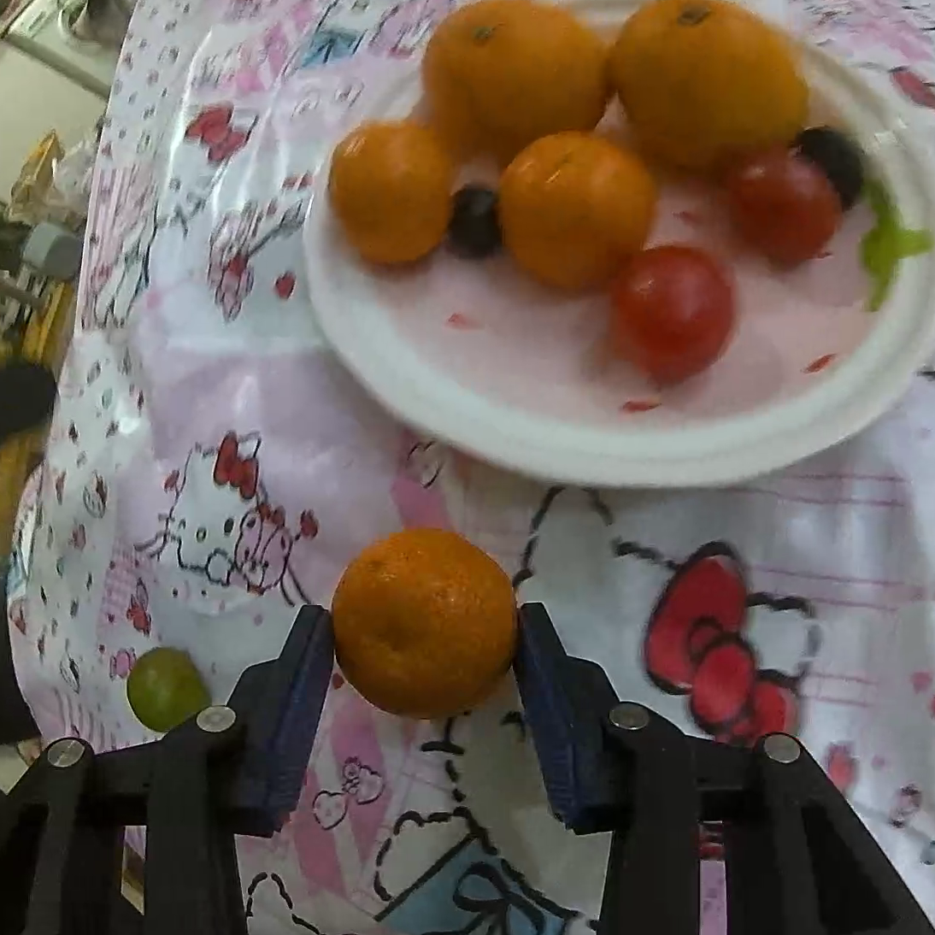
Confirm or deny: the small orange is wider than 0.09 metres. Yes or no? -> No
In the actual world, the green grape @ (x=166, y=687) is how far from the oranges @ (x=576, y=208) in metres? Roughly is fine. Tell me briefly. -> Looks like 0.19 metres.
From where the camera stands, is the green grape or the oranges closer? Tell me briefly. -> It's the oranges.
